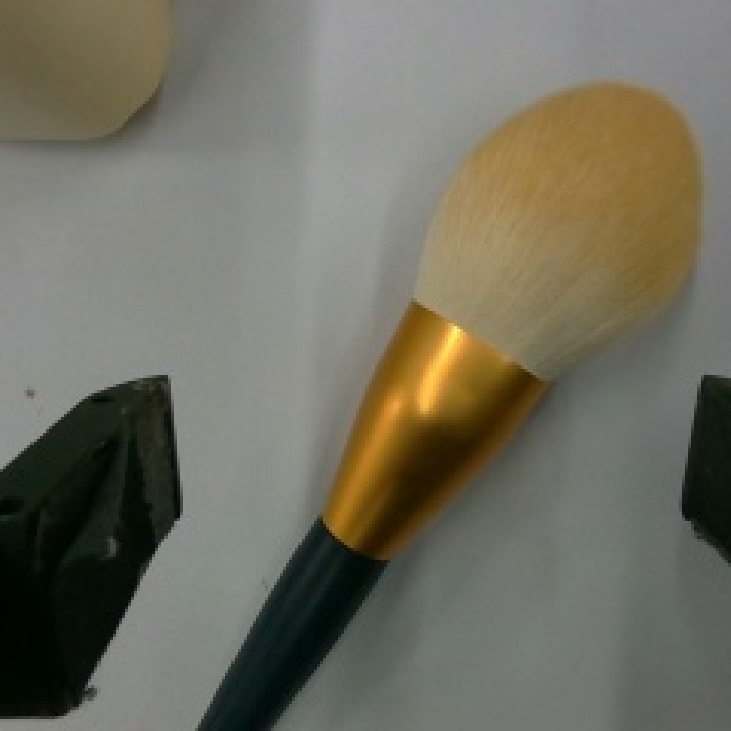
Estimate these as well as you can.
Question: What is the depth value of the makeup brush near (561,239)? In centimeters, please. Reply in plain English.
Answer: The makeup brush near (561,239) lies at roughly 10.8 cm from the camera.

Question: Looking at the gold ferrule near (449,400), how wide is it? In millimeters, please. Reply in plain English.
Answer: The estimated width of the gold ferrule near (449,400) is 23 mm.

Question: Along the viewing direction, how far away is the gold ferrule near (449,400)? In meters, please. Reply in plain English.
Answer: The gold ferrule near (449,400) has a depth from the camera of 0.115 m.

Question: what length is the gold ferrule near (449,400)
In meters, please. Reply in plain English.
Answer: The longest visible dimension of the gold ferrule near (449,400) is 0.045 m.

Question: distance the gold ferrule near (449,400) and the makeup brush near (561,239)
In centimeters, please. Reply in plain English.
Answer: The vector from the gold ferrule near (449,400) to the makeup brush near (561,239) has a length of 3.3 cm.

